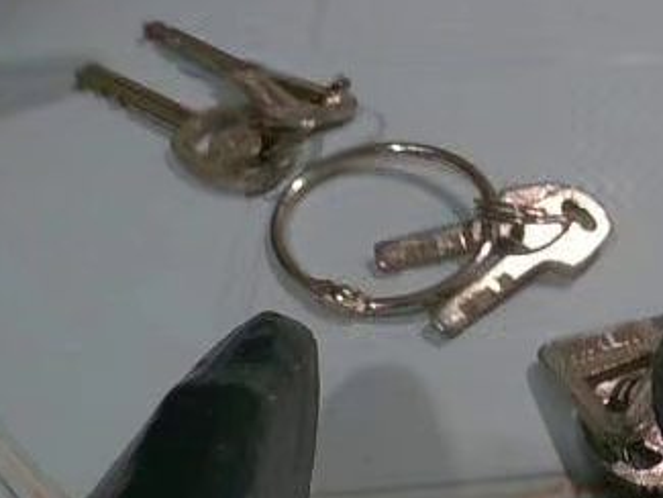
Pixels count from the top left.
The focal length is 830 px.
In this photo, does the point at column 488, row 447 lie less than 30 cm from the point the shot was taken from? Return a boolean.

true

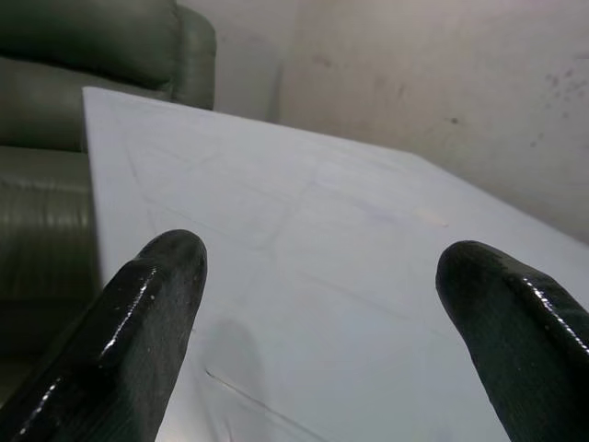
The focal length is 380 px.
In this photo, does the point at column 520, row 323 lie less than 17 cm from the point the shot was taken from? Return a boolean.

true

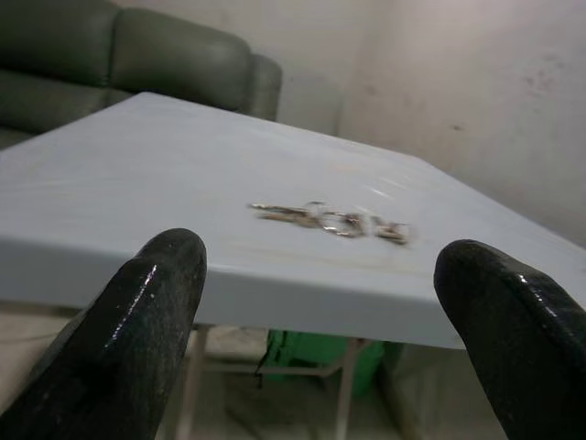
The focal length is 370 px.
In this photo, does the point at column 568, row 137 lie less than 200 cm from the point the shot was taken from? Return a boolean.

true

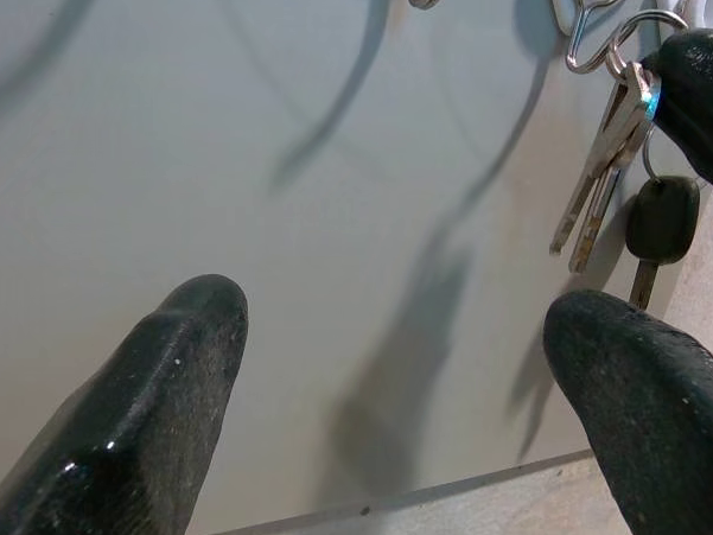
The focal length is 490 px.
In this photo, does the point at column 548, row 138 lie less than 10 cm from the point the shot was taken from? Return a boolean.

false

